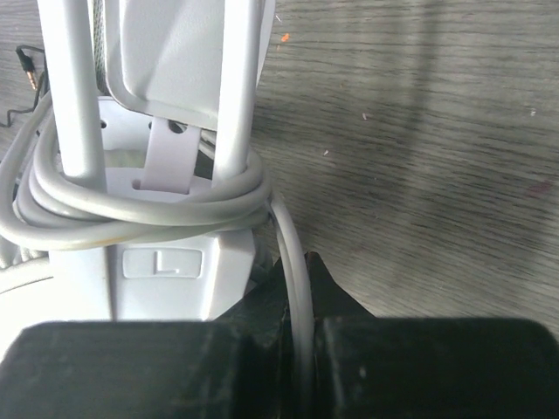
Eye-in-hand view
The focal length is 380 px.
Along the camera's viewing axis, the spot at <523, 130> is 108 millimeters out.
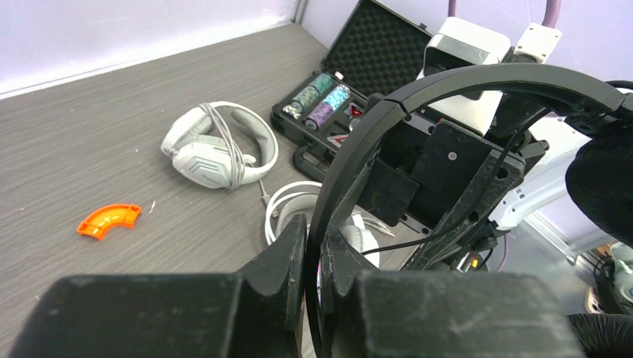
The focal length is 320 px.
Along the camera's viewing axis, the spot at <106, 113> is 613 millimeters out.
